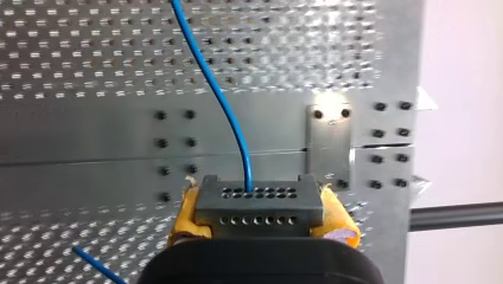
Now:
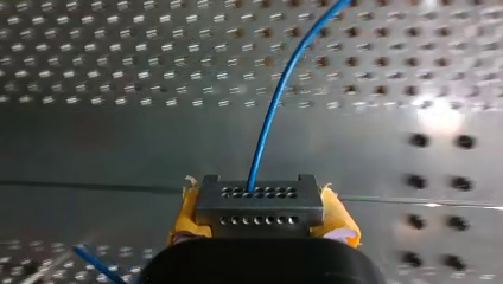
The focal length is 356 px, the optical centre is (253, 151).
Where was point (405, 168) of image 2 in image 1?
[154, 135]
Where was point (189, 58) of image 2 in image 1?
out of view
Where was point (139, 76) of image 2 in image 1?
out of view
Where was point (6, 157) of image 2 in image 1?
out of view
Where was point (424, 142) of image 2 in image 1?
[163, 116]
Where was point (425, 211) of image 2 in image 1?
[171, 162]
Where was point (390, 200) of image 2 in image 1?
[148, 157]
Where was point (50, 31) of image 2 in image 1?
out of view
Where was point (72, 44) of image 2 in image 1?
out of view
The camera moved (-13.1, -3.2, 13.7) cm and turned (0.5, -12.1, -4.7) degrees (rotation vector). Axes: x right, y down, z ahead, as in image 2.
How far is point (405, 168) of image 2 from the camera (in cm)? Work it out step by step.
Same point in image 1: (154, 135)
Lens distortion: small
Corrected for the turn = (154, 135) rotated by (-0.5, 12.1, 4.7) degrees = (233, 134)
Disparity in x = 233 - 405 = -172 px
Pixels from centre = 233 - 253 = -20 px
Depth = (focal length * move right - pixels from centre * move ahead) / disparity = (356 * (-13.1) - (-20) * 13.7) / (-172) = (-4663.6 - (-274)) / (-172) = -4389.6 / (-172) = 25.5 cm
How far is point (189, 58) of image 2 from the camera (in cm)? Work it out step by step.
Same point in image 1: out of view, so can't triangulate
Depth: about 26.2 cm
